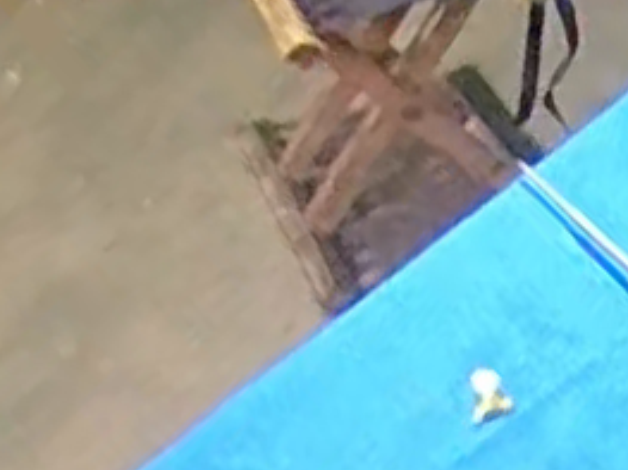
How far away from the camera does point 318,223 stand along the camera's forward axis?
161.7cm

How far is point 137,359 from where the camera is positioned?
5.200ft

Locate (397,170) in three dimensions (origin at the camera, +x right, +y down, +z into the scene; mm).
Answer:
(88, -68, 1631)

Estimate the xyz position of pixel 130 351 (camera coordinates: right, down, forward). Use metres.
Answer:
(-0.184, 0.118, 1.588)

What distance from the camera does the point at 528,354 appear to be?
536 millimetres

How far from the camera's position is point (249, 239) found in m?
1.641

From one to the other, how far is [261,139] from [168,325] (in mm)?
258

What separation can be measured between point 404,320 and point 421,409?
4.5 centimetres

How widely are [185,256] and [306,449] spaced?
1.162m

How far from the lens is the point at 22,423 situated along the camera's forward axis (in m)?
1.513

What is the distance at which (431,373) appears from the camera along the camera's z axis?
532mm

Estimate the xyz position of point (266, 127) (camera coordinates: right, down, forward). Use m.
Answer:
(-0.052, -0.119, 1.734)

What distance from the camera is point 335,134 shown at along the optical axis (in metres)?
1.658

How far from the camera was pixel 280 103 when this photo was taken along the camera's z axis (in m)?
1.784

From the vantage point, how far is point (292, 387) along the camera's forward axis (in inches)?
21.23
